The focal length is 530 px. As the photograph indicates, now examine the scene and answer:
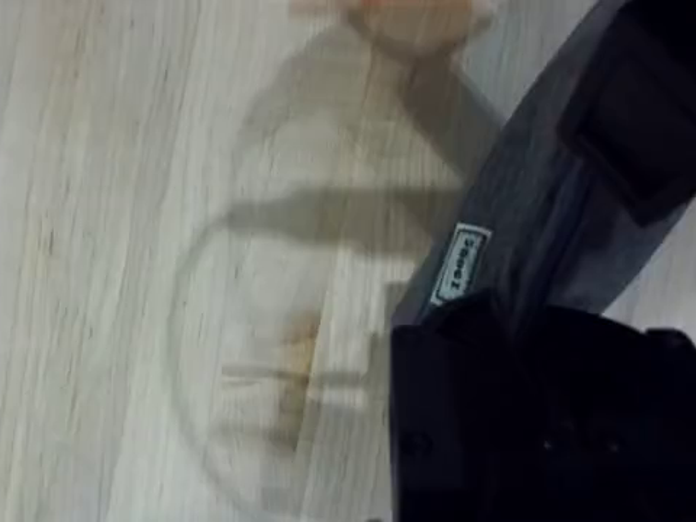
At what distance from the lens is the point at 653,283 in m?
0.26

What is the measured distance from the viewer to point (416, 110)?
269 mm

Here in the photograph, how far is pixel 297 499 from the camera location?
0.28 meters

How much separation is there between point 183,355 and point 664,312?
250 millimetres

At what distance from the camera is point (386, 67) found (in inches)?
10.63

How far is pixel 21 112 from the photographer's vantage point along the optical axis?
0.944 feet

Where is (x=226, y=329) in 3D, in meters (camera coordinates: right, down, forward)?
(-0.063, 0.036, 0.280)

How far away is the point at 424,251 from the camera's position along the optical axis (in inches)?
10.64

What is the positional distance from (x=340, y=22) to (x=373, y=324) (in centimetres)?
15.5

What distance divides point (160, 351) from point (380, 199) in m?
0.14

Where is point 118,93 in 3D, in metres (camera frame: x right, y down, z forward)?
(-0.119, -0.087, 0.283)

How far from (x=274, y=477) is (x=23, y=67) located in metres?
0.25

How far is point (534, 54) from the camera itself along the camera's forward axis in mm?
263

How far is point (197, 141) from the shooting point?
0.28 m

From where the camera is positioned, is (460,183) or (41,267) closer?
(460,183)

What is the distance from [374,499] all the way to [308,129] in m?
0.20

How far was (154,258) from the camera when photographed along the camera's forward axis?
0.28 m

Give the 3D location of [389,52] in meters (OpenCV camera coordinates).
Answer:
(0.021, -0.106, 0.270)

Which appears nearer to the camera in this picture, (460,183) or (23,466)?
(460,183)

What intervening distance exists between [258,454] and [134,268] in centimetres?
11.7
